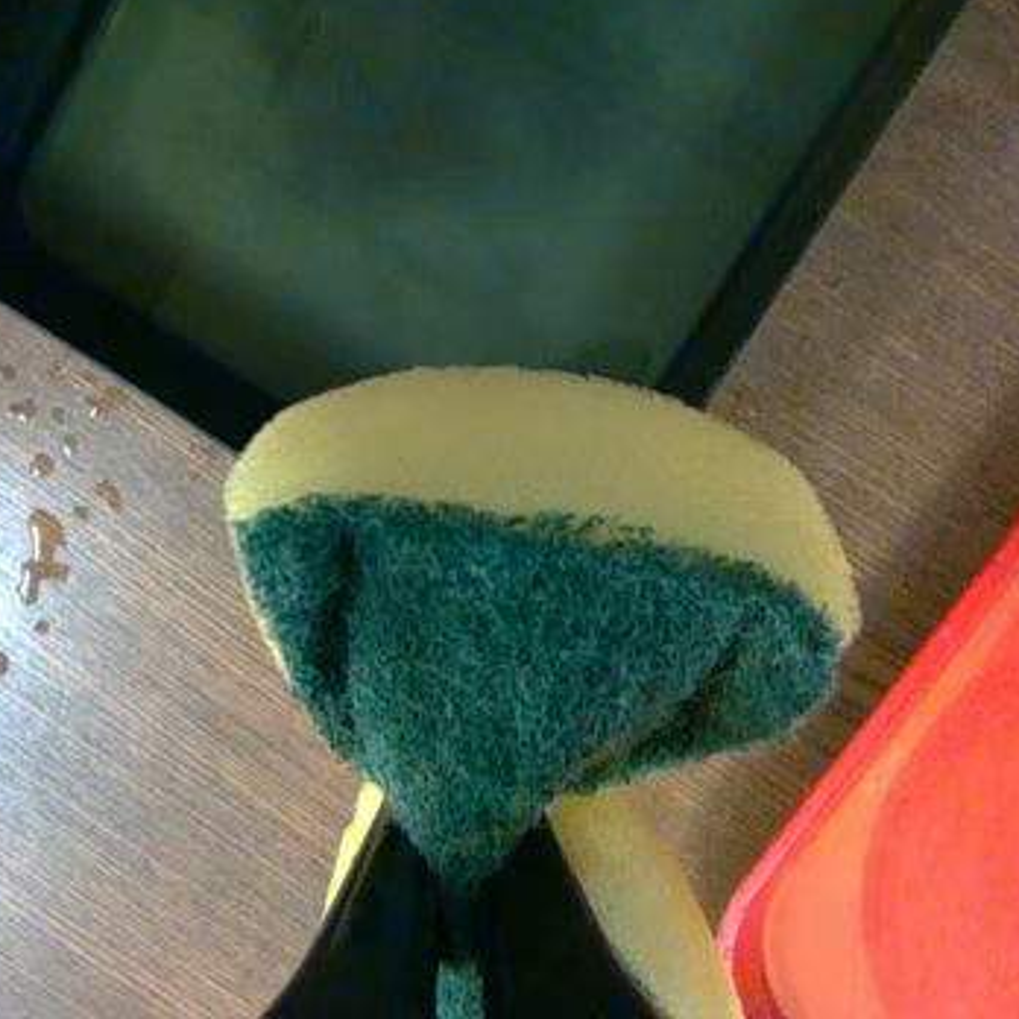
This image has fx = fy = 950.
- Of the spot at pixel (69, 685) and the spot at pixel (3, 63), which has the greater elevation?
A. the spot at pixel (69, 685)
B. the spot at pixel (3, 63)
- B
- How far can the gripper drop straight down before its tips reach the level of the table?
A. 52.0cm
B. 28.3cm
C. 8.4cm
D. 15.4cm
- D
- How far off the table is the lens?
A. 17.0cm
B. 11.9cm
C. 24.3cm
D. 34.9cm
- C
